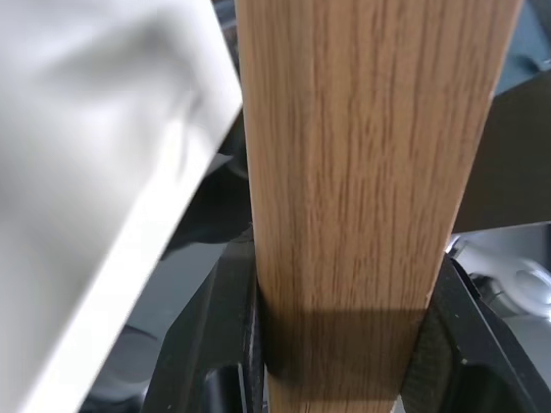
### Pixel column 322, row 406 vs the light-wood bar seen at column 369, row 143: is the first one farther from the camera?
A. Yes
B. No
A

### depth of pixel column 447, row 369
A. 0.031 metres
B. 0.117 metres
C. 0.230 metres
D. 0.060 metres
D

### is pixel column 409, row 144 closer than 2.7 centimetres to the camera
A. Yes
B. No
B

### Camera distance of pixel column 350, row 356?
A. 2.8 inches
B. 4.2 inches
A

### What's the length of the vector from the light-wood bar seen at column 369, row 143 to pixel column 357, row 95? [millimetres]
6 millimetres

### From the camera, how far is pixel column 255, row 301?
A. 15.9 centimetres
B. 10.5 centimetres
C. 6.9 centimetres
C

